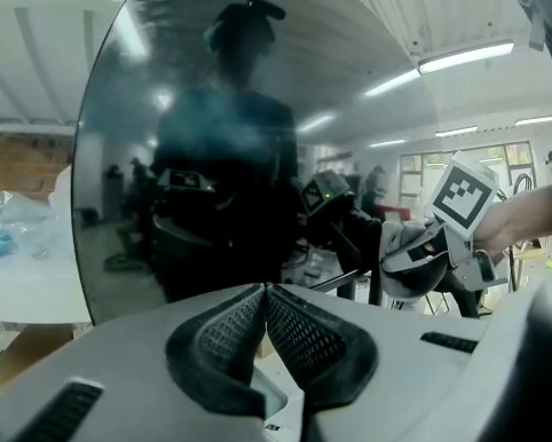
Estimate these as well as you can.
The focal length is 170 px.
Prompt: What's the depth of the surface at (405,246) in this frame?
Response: 23.1 centimetres

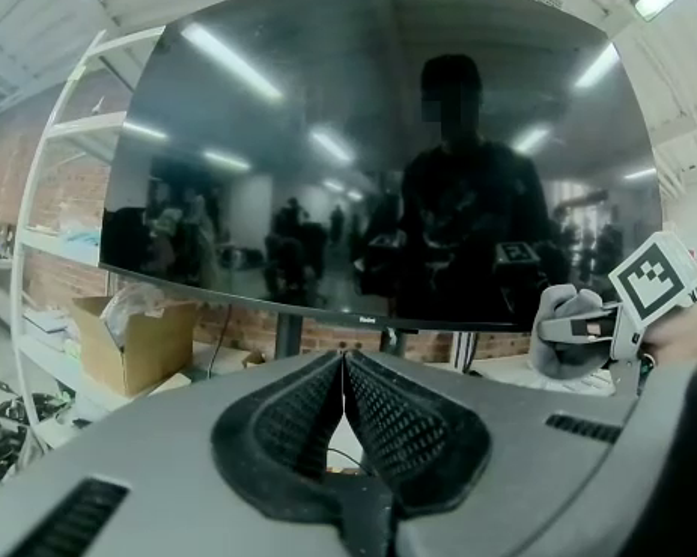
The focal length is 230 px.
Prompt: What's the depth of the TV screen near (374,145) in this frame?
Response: 29.3 centimetres

